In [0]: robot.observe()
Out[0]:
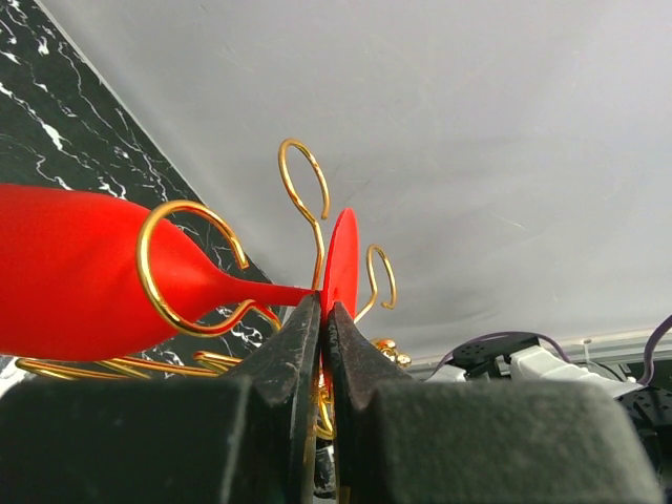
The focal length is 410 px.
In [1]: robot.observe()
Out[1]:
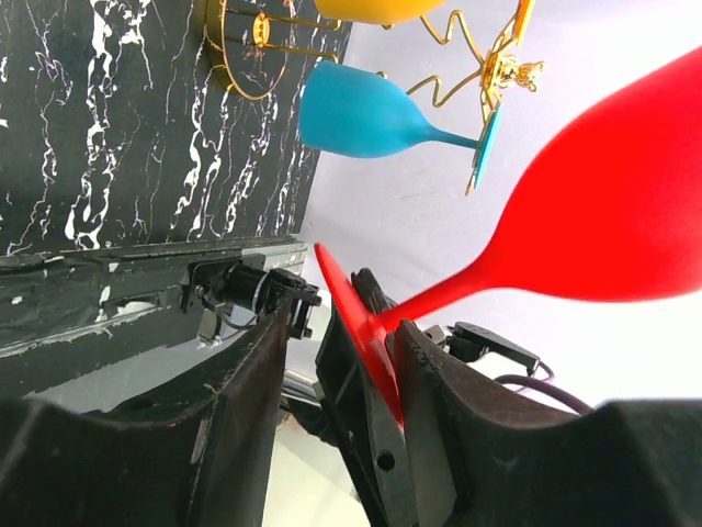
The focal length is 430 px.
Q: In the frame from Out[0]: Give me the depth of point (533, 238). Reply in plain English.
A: The depth is 598 mm.
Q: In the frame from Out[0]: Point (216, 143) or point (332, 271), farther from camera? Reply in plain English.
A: Point (216, 143) lies farther out.
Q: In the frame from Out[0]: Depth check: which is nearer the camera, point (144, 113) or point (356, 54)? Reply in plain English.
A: Point (356, 54).
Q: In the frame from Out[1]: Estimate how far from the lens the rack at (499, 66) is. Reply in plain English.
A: Around 418 mm.
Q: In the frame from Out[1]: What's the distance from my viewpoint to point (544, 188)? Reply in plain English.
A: Looks like 149 mm.
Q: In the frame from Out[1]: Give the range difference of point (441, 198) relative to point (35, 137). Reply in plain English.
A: 501 mm farther.
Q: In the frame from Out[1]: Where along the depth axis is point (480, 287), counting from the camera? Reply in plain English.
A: 156 mm from the camera.
